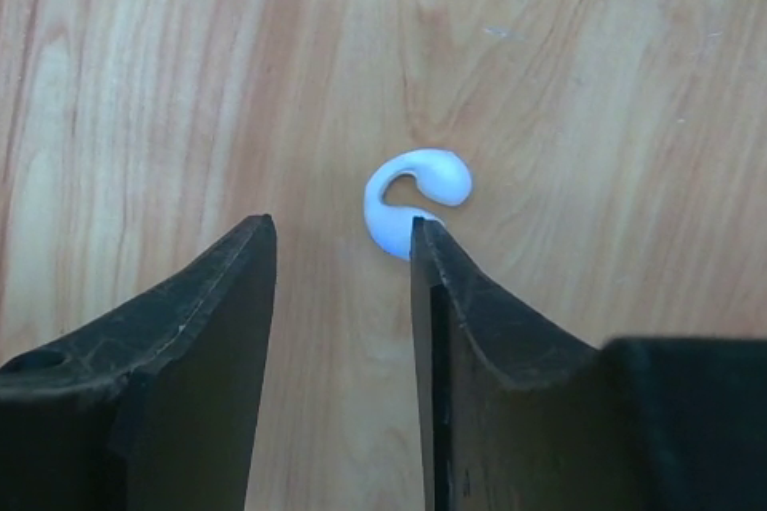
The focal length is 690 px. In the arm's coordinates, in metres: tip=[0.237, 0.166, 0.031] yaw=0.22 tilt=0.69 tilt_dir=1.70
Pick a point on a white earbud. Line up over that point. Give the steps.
White earbud: pixel (438, 171)
Spot straight below the gripper: (334, 212)
Gap right in the picture ≈ 0.026 m
Gap up in the picture ≈ 0.010 m
Picture right, in the arm's axes = (cos(yaw), sin(yaw)) = (cos(0.22), sin(0.22)) = (0.976, 0.218)
Picture up, in the arm's axes = (-sin(yaw), cos(yaw)) = (-0.218, 0.976)
Move = gap right × picture right + gap up × picture up = 0.026 × (0.976, 0.218) + 0.010 × (-0.218, 0.976) = (0.023, 0.015) m
Goal = tip + move = (0.237, 0.166) + (0.023, 0.015) = (0.260, 0.181) m
Length of the move = √(0.023² + 0.015²) = 0.027 m
Lined up already (within 0.02 m)? 0.027 ≥ 0.02, so no
